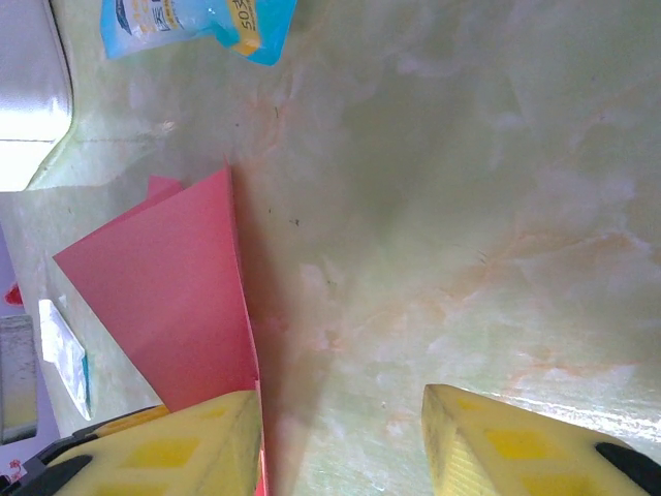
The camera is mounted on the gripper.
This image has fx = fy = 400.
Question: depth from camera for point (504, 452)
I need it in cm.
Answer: It's about 6.8 cm away.

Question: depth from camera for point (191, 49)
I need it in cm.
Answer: It's about 19.0 cm away.

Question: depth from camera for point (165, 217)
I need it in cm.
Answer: It's about 17.8 cm away.

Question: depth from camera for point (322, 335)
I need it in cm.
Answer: It's about 16.9 cm away.

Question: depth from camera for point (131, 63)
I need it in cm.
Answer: It's about 23.0 cm away.

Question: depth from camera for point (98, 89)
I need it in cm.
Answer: It's about 26.6 cm away.

